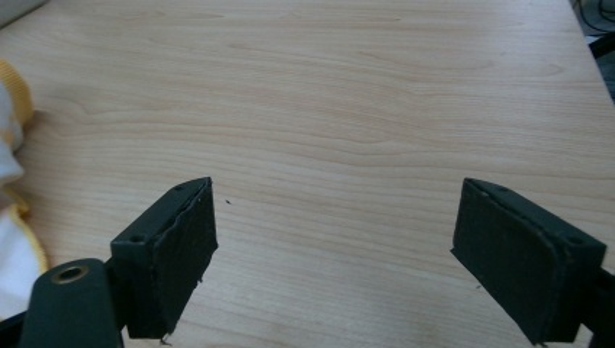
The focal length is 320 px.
Prompt: More than 7 centimeters between the camera and pixel column 347, row 277?
Response: yes

Prompt: Distance, pixel column 50, row 141 to pixel column 286, row 61? Give it in cm. Just the number.
Response: 18.3

Prompt: depth of pixel column 109, row 25
Give it in cm. Just the number.
Response: 33.7

Prompt: Please compute the straight-line distance between pixel column 469, row 102 and pixel column 124, row 210. Give it in cm. Just the number.
Response: 22.0

